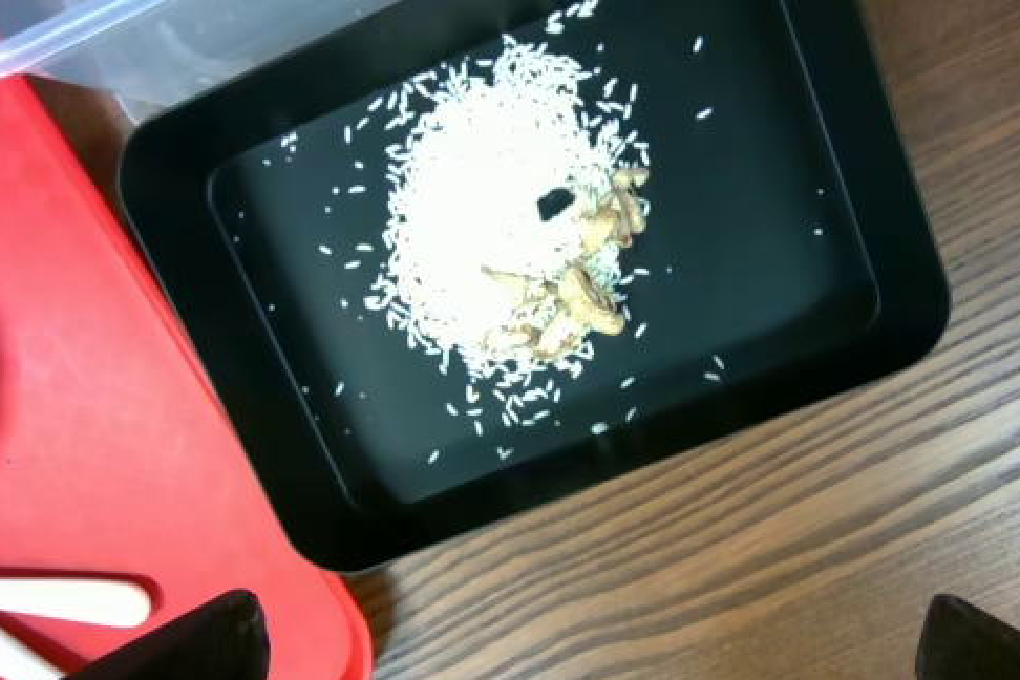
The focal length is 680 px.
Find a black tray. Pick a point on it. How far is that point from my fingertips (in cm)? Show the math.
Where the fingertips would meet: at (590, 626), depth ≈ 9.5 cm
Black tray: at (792, 286), depth ≈ 28.2 cm
Forward = object depth − fingertip depth = 28.2 − 9.5 = 18.7 cm
Right of the fingertips ≈ 8.3 cm
Down from the fingertips ≈ -7.2 cm
Distance = √(forward² + right² + down²) = √(18.7² + 8.3² + (-7.2)²) = 21.7 cm
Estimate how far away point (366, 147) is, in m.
0.28
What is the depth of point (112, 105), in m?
0.28
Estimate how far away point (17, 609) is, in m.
0.31
